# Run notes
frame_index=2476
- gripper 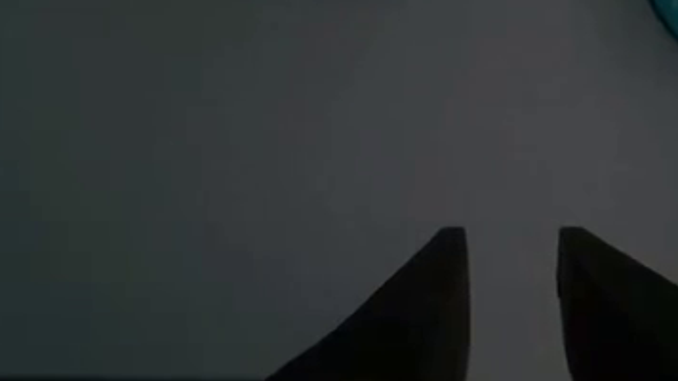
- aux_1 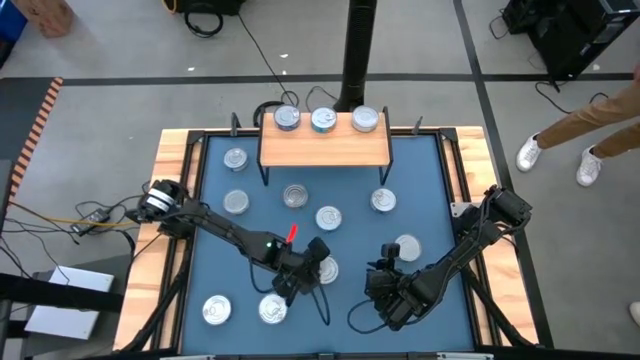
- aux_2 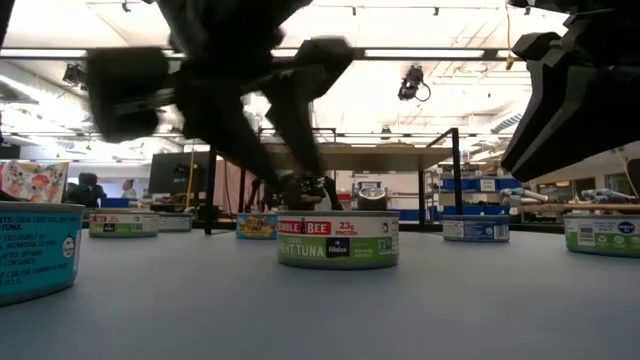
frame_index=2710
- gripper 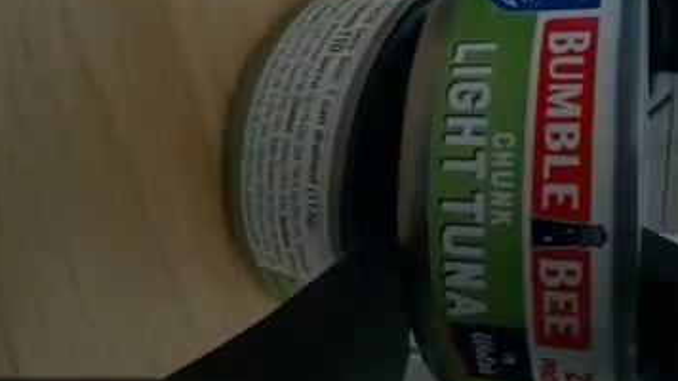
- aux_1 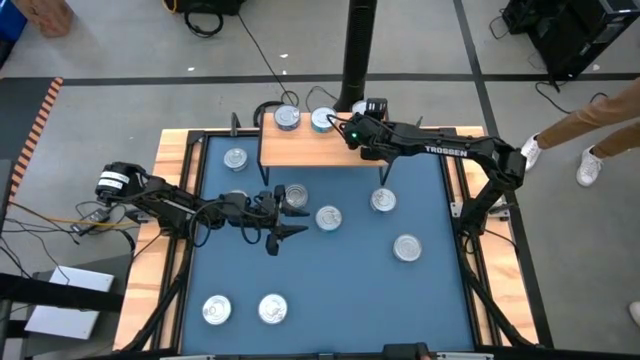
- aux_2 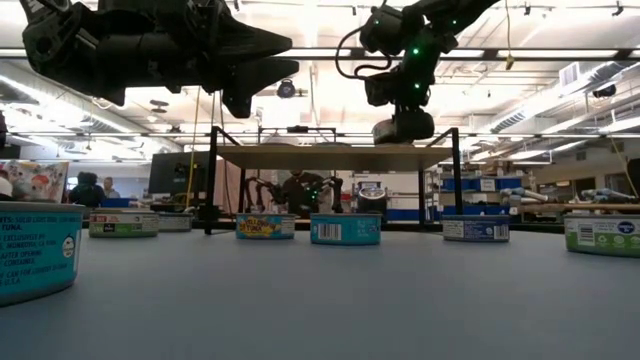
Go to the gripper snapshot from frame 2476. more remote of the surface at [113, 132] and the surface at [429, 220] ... the surface at [429, 220]
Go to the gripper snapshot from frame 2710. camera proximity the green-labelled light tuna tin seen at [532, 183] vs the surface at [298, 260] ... the green-labelled light tuna tin seen at [532, 183]
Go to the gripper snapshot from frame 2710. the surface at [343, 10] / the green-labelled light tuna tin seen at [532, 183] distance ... 6 centimetres
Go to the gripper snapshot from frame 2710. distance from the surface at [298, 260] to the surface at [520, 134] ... 5 centimetres
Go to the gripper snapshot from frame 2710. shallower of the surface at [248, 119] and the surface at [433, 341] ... the surface at [433, 341]
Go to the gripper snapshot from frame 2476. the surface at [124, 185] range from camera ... 15 centimetres
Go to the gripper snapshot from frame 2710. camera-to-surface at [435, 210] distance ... 9 centimetres
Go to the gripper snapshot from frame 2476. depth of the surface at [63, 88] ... 15 centimetres
